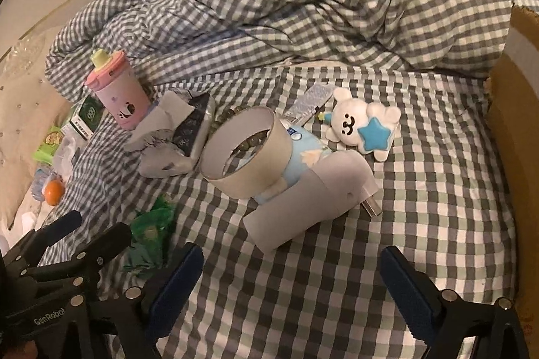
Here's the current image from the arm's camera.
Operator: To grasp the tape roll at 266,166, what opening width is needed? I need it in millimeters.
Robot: 70
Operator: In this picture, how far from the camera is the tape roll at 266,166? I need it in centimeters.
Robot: 16.8
